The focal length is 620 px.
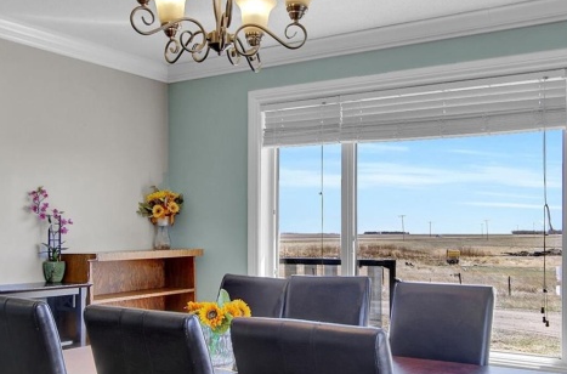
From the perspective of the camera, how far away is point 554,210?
3171mm

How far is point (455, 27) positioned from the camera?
335 cm

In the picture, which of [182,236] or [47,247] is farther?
[182,236]

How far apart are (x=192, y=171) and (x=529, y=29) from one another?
2.40 meters

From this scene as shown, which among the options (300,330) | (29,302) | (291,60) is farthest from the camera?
(291,60)

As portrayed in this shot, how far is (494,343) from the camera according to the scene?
3346 millimetres

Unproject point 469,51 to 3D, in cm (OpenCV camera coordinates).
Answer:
(101, -73, 336)

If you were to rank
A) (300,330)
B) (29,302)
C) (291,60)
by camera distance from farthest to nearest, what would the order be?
1. (291,60)
2. (29,302)
3. (300,330)

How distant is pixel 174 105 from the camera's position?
4568 millimetres

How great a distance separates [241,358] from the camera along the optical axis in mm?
1536

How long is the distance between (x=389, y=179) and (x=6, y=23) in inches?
91.6

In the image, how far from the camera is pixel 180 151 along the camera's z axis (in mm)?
4505

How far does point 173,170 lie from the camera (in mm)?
4535

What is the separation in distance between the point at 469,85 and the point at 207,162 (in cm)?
188

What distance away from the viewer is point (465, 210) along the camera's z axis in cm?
347

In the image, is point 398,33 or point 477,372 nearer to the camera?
point 477,372

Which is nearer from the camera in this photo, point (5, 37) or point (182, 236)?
point (5, 37)

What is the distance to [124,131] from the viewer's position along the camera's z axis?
4.25 m

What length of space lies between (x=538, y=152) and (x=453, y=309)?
1.18 m

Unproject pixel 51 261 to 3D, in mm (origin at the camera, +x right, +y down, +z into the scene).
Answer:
(-1329, 435, 3607)

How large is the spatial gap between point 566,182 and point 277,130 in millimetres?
1818

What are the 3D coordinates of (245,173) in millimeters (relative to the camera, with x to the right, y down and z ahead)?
(-248, -89, 4174)

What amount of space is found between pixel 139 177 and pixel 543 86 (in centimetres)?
266
